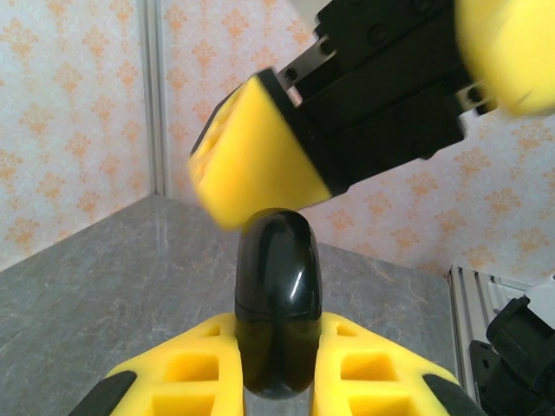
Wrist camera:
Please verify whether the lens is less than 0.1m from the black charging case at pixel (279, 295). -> yes
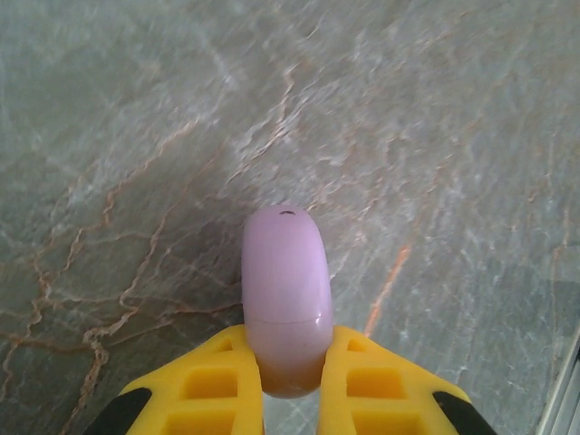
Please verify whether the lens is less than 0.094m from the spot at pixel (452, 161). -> no
